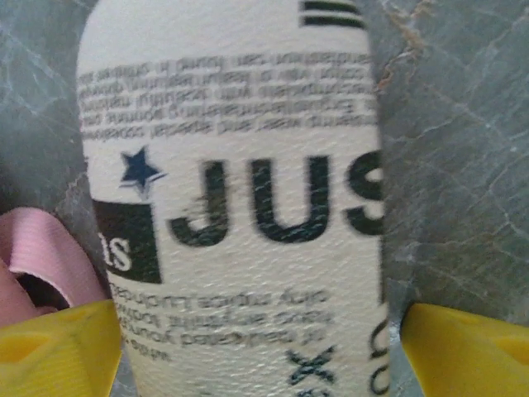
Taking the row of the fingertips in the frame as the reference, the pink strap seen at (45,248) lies above it.
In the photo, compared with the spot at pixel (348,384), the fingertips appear higher.
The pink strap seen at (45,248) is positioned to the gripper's left.
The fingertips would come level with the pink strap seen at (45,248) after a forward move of 1.9 centimeters.
